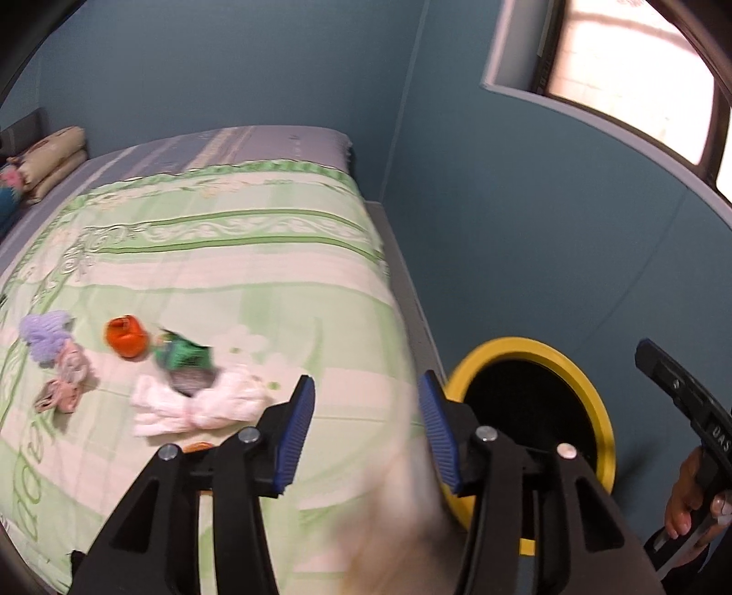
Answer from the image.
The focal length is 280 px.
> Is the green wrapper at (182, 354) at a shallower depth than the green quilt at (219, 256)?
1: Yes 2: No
1
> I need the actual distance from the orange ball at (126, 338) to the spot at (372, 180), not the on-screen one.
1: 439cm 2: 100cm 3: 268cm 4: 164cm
4
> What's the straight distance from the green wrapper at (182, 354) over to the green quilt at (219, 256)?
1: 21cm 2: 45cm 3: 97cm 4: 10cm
1
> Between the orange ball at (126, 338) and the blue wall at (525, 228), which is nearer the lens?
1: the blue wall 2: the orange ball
2
